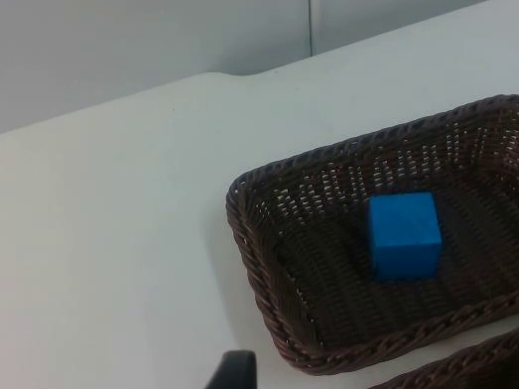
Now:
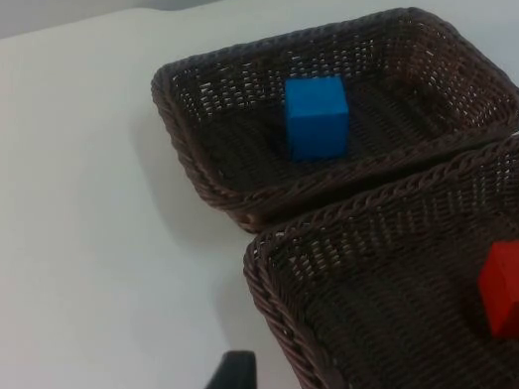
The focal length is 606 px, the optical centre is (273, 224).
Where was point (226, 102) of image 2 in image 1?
[304, 206]
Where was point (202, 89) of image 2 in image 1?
[279, 196]
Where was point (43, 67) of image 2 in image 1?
[113, 149]
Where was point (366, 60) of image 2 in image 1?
[458, 152]
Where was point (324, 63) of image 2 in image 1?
[412, 159]
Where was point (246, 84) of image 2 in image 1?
[326, 187]
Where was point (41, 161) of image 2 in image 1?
[113, 268]
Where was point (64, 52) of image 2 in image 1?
[135, 129]
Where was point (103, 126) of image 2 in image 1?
[175, 225]
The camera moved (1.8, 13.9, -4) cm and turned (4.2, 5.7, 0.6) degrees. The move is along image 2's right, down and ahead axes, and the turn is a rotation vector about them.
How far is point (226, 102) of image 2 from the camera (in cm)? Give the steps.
Same point in image 1: (304, 206)
Lens distortion: small
Corrected for the turn = (304, 206) rotated by (-4.2, -5.7, -0.6) degrees = (244, 250)
Parallax in y = 250 − 102 = 148 px
Pixels from centre = 250 − 224 = 26 px
Depth = (focal length × move down − pixels from centre × move ahead) ÷ parallax = (606 × 13.9 − 26 × (-4)) ÷ 148 = (8423.4 − (-104)) ÷ 148 = 8527.4 ÷ 148 = 57.6 cm
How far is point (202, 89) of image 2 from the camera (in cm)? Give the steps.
Same point in image 1: (279, 196)
Lens distortion: small
Corrected for the turn = (279, 196) rotated by (-4.2, -5.7, -0.6) degrees = (218, 241)
Parallax in y = 241 − 89 = 152 px
Pixels from centre = 241 − 224 = 17 px
Depth = (focal length × move down − pixels from centre × move ahead) ÷ parallax = (606 × 13.9 − 17 × (-4)) ÷ 152 = (8423.4 − (-68)) ÷ 152 = 8491.4 ÷ 152 = 55.9 cm
